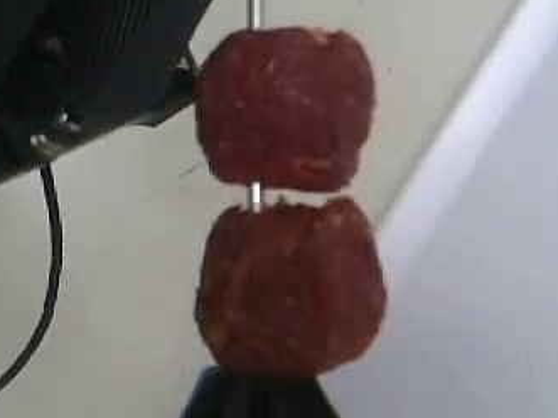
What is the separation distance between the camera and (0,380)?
1.960 ft

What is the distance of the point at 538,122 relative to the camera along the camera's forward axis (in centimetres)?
30.3

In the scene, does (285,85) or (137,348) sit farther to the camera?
(137,348)

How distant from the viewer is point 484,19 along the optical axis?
1.170ft

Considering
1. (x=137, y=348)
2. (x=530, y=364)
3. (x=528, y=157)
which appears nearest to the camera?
(x=530, y=364)

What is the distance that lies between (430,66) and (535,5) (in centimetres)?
5.7

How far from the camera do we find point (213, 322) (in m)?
0.108

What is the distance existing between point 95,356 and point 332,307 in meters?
0.416

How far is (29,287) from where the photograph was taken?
2.131 ft

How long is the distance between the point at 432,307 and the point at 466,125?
75 mm

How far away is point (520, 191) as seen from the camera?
0.293 meters

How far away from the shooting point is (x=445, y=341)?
0.942 ft

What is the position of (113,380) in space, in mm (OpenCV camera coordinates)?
(-93, 96, 465)

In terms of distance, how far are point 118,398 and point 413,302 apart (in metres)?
0.209

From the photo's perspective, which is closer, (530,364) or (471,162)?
(530,364)

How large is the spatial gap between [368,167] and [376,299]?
263mm

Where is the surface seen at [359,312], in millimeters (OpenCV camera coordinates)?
(11, 14, 109)

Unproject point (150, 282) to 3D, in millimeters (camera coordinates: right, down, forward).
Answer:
(-76, 43, 487)

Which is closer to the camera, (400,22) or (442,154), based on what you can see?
(442,154)

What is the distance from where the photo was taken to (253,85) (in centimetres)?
11.0

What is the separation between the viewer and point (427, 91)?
0.364m

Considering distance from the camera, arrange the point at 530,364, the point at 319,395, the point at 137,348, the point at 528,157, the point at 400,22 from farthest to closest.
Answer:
the point at 137,348, the point at 400,22, the point at 528,157, the point at 530,364, the point at 319,395
